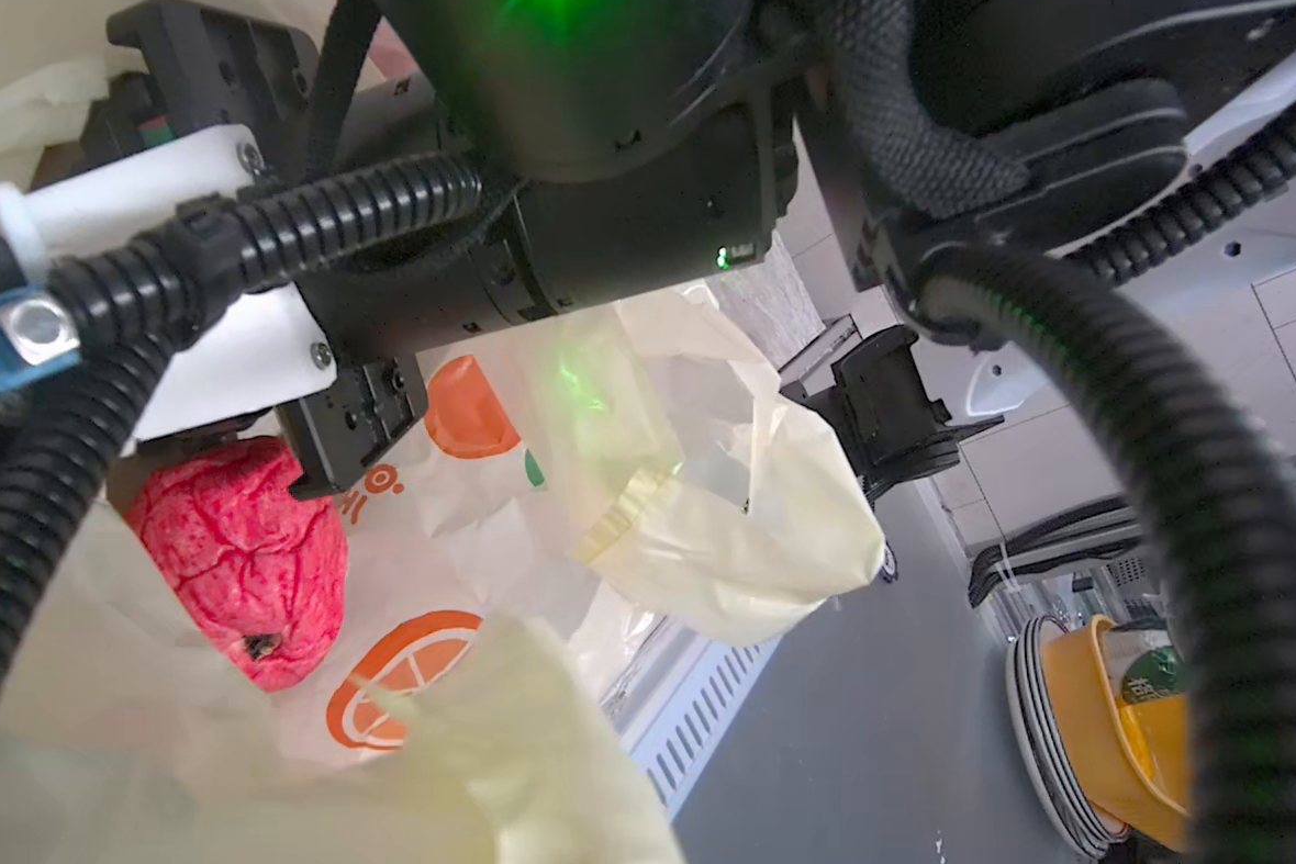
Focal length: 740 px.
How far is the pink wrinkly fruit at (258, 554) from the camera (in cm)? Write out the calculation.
Physical span ≈ 6.9 cm
Edge pixels: (193, 460), (326, 654)
Span in the image = √((326 − 193)² + (654 − 460)²) = 235 px
Depth = focal length × physical span ÷ span in the image = 740 × 6.9 ÷ 235 = 21.7 cm
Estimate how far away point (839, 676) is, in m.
0.519
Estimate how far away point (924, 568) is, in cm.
69.2
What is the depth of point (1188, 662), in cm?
5.0
